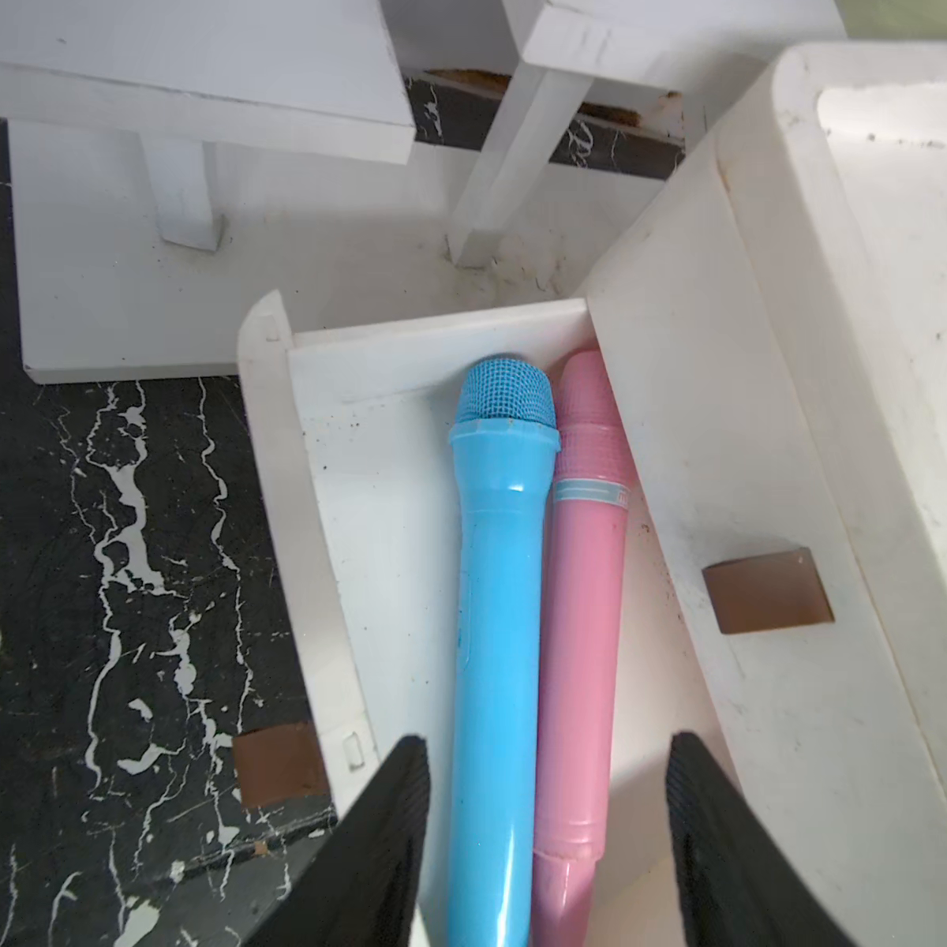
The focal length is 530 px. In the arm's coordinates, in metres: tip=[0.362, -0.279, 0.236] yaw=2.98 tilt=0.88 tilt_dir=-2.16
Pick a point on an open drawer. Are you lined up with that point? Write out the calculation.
Open drawer: pixel (378, 509)
Spot straight below the gripper: (395, 696)
Error right in the picture ~ -0.015 m
Error up in the picture ~ 0.073 m
Picture right, in the arm's axes = (cos(yaw), sin(yaw)) = (cos(2.98), sin(2.98)) = (-0.987, 0.161)
Picture up, in the arm's axes = (-sin(yaw), cos(yaw)) = (-0.161, -0.987)
Move = error right * picture right + error up * picture up = -0.015 * (-0.987, 0.161) + 0.073 * (-0.161, -0.987) = (0.003, -0.074) m
New position = tip + move = (0.362, -0.279) + (0.003, -0.074) = (0.365, -0.353) m
Distance to move = sqrt(0.003**2 + (-0.074)**2) = 0.074 m
Lined up (within 0.02 m)? 0.074 >= 0.02, so no
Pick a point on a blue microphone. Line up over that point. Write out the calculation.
Blue microphone: pixel (495, 614)
Spot straight below the gripper: (395, 696)
Error right in the picture ~ 0.030 m
Error up in the picture ~ 0.030 m
Picture right, in the arm's axes = (cos(yaw), sin(yaw)) = (cos(2.98), sin(2.98)) = (-0.987, 0.161)
Picture up, in the arm's axes = (-sin(yaw), cos(yaw)) = (-0.161, -0.987)
Move = error right * picture right + error up * picture up = 0.030 * (-0.987, 0.161) + 0.030 * (-0.161, -0.987) = (-0.034, -0.025) m
New position = tip + move = (0.362, -0.279) + (-0.034, -0.025) = (0.328, -0.304) m
Distance to move = sqrt((-0.034)**2 + (-0.025)**2) = 0.042 m
Lined up before moving (within 0.02 m)? 0.042 >= 0.02, so no
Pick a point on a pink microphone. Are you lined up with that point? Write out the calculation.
Pink microphone: pixel (582, 623)
Spot straight below the gripper: (395, 696)
Error right in the picture ~ 0.068 m
Error up in the picture ~ 0.027 m
Picture right, in the arm's axes = (cos(yaw), sin(yaw)) = (cos(2.98), sin(2.98)) = (-0.987, 0.161)
Picture up, in the arm's axes = (-sin(yaw), cos(yaw)) = (-0.161, -0.987)
Move = error right * picture right + error up * picture up = 0.068 * (-0.987, 0.161) + 0.027 * (-0.161, -0.987) = (-0.071, -0.016) m
New position = tip + move = (0.362, -0.279) + (-0.071, -0.016) = (0.291, -0.295) m
Distance to move = sqrt((-0.071)**2 + (-0.016)**2) = 0.073 m
Lined up (within 0.02 m)? 0.073 >= 0.02, so no
